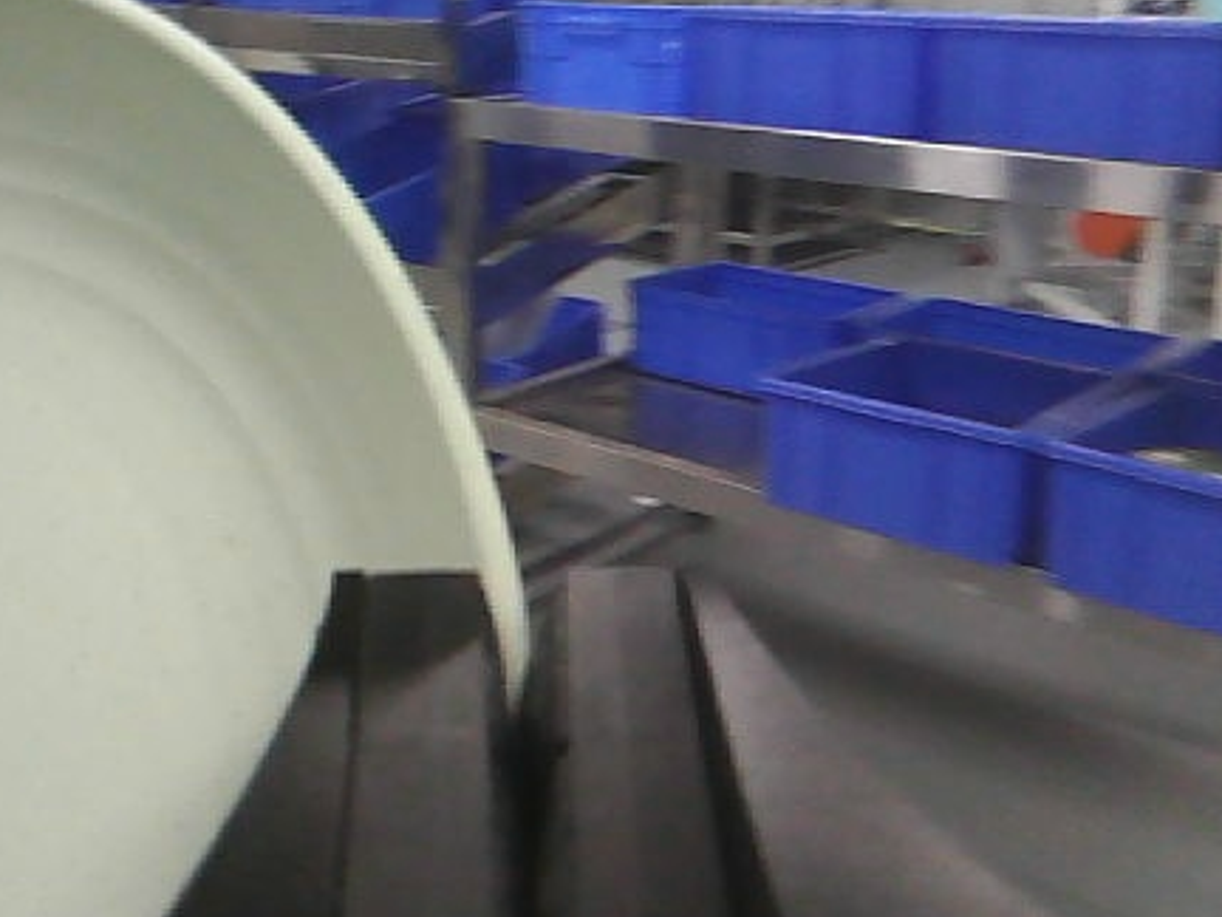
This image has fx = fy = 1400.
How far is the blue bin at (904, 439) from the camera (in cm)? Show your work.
Physical size ≈ 34.9 cm
Edge pixels: (768, 412), (1037, 466)
Size in pixels = √((1037 − 768)² + (466 − 412)²) = 274 px
Depth = focal length × physical size / size in pixels = 1400 × 34.9 / 274 = 178.3 cm
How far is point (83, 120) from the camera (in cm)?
16.1
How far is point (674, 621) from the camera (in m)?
0.107
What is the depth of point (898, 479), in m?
1.736
